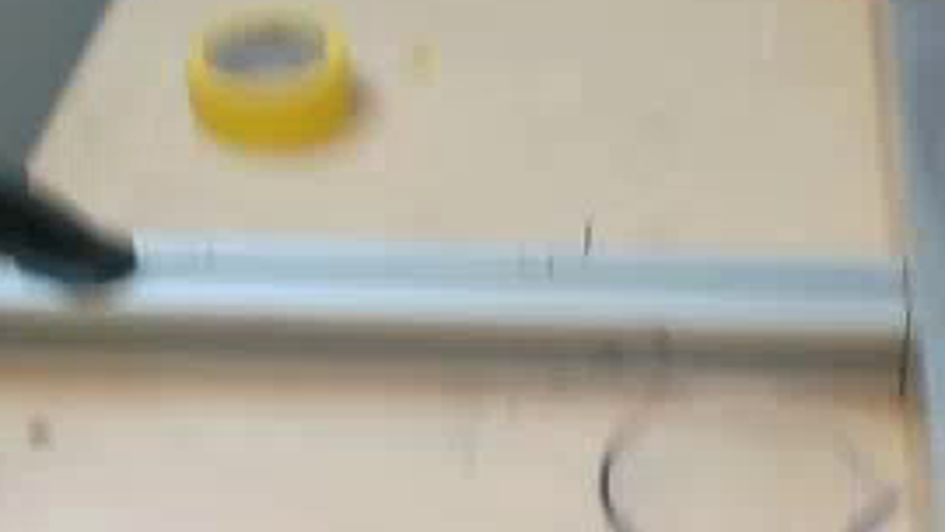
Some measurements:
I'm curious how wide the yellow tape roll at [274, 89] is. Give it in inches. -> 2.1 in
